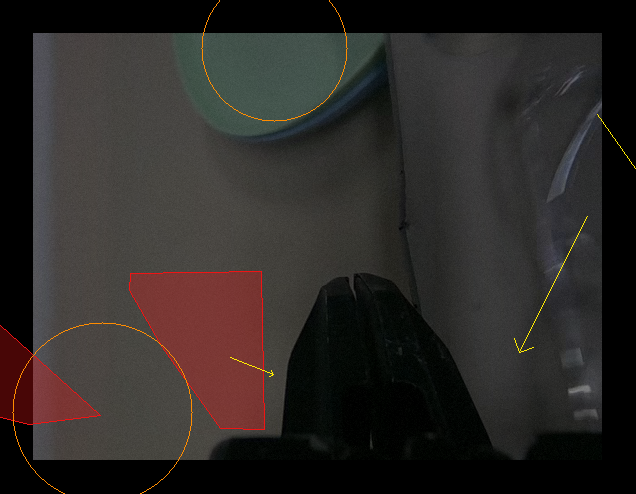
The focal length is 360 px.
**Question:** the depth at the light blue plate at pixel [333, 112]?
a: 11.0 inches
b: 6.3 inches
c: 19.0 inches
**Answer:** b

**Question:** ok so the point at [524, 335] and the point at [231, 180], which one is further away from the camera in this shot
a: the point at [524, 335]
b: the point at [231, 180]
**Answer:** b

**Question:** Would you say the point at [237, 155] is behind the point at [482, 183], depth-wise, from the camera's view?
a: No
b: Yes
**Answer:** b

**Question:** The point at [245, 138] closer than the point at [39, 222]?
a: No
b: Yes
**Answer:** b

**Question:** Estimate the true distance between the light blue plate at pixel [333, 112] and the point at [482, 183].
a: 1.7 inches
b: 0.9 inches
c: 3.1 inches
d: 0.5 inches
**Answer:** c

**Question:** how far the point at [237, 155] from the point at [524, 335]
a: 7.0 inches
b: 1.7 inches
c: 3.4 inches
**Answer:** a

